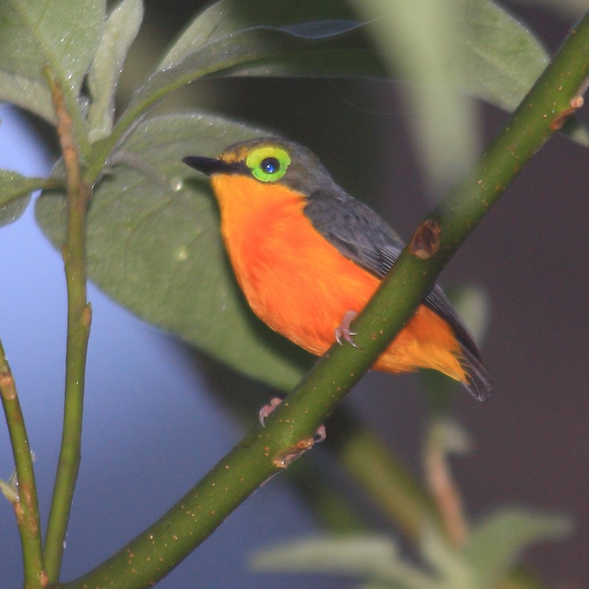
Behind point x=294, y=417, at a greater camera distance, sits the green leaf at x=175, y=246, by 0.068 meters.
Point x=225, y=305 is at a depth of 0.371 meters.
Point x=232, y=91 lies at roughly 0.430 meters from the camera.
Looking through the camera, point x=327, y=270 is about 0.435 meters away.
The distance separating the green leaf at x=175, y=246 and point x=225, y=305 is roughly 0.022 meters.
